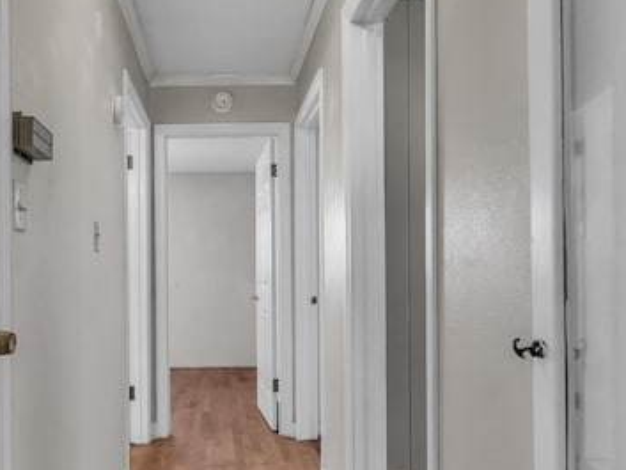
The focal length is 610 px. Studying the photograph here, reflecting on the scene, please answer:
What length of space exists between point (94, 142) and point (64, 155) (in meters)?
0.51

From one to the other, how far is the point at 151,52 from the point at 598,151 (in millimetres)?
3222

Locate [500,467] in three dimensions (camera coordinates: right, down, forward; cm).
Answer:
(35, 44, 120)

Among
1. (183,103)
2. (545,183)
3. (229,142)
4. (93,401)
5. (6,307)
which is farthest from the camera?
(229,142)

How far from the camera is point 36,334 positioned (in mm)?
1537

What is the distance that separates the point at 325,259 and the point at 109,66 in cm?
140

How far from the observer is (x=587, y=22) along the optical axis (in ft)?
3.23

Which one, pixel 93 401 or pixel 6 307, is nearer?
pixel 6 307

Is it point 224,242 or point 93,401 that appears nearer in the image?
point 93,401

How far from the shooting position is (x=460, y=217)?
1.44 meters

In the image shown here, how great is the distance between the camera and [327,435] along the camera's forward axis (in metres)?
2.95

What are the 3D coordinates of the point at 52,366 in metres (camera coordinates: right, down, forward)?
(-0.76, 0.38, 1.68)

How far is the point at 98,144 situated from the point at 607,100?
6.54ft

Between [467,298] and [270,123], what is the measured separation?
3032 mm

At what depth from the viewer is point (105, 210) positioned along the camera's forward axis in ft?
8.63

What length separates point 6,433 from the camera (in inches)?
49.8

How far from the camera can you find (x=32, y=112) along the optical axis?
154 cm

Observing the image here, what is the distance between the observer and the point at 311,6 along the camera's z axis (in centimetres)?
328

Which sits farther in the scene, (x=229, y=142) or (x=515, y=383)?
(x=229, y=142)

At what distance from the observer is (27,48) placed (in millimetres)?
1497

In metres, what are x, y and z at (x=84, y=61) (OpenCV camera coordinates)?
(-0.83, -0.63, 2.18)

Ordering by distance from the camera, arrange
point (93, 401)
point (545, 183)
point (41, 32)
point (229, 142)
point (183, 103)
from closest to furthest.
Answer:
point (545, 183), point (41, 32), point (93, 401), point (183, 103), point (229, 142)

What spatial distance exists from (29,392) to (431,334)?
3.38ft
